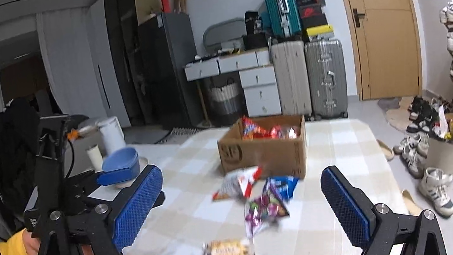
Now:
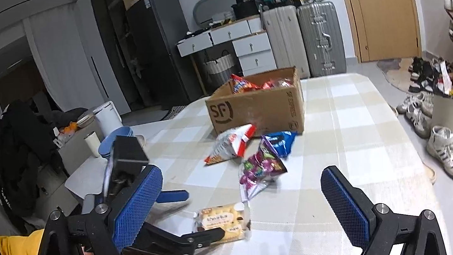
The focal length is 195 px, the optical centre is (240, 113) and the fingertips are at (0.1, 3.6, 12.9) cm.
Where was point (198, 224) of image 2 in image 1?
[208, 254]
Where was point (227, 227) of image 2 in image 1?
out of view
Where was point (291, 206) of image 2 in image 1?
[290, 244]
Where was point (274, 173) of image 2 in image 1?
[278, 217]
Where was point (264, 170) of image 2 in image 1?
[269, 213]
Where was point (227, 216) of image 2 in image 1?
[234, 249]
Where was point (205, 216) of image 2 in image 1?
[214, 248]
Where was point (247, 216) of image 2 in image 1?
[251, 250]
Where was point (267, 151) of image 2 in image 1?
[272, 196]
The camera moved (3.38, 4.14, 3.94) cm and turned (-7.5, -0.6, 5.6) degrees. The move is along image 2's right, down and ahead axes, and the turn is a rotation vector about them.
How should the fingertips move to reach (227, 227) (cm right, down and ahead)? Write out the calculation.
Match in image 1: out of view, so can't triangulate
Estimated depth ≈ 24.7 cm
Right of the camera ≈ -1.9 cm
Down from the camera ≈ 16.5 cm
Offset = (right, down, depth) - fingertips = (-1.9, 16.5, 24.7) - (0.1, 3.6, 12.9) = (-2.0, 12.9, 11.8) cm
Between the fingers? no
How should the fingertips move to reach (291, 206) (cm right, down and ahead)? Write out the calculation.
Match in image 1: (290, 244)
Lens distortion: too large to triangulate
Estimated depth ≈ 26.8 cm
Right of the camera ≈ 7.8 cm
Down from the camera ≈ 14.3 cm
Offset = (right, down, depth) - fingertips = (7.8, 14.3, 26.8) - (0.1, 3.6, 12.9) = (7.7, 10.7, 13.9) cm
Between the fingers? no
